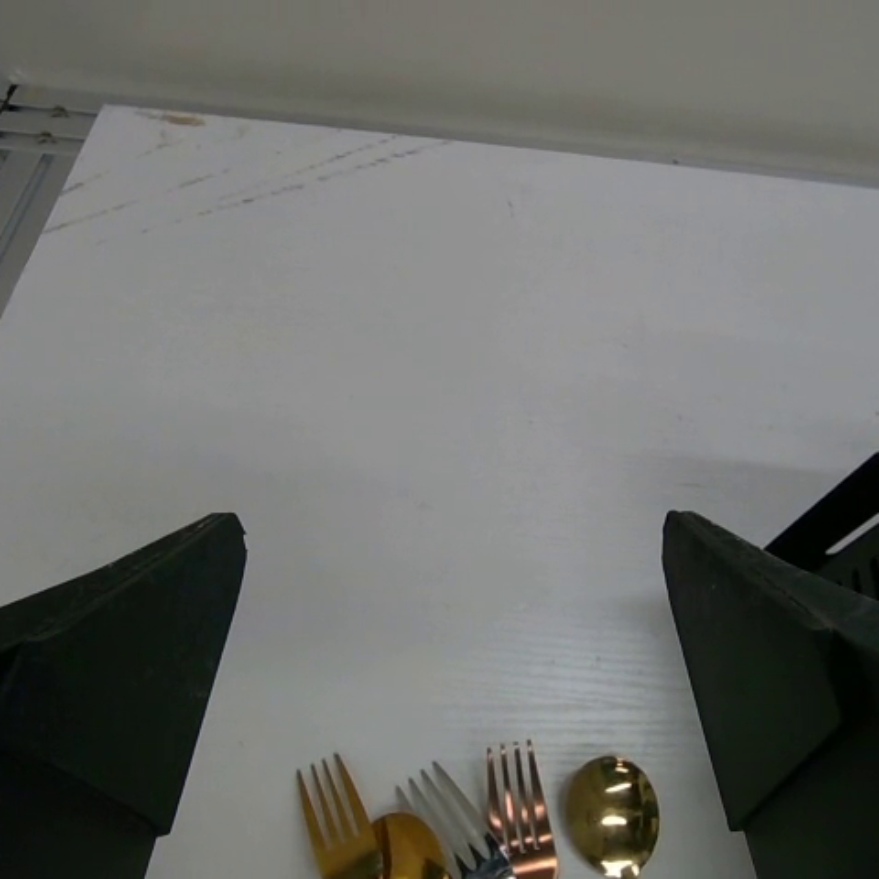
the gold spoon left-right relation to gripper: right
